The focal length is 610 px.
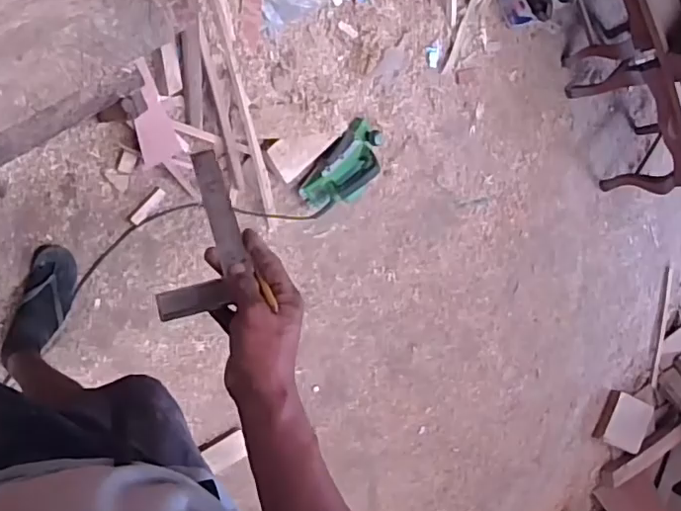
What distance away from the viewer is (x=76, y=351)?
1.331m

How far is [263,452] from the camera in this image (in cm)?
51.3

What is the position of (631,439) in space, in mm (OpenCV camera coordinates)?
(1381, 829, 2432)

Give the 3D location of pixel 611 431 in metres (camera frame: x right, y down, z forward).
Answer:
(1.271, 0.784, 2.447)

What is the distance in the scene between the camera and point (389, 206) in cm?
178.1

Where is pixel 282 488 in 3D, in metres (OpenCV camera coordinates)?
(-0.037, 0.198, 0.492)

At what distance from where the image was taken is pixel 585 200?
2297 mm

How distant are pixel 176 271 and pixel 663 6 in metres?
1.790

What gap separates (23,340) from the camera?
3.885 feet

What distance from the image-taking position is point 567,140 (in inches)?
87.53

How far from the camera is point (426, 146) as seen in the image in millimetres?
1825

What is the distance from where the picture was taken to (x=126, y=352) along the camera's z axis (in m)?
1.401

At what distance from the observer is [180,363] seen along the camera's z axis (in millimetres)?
1484
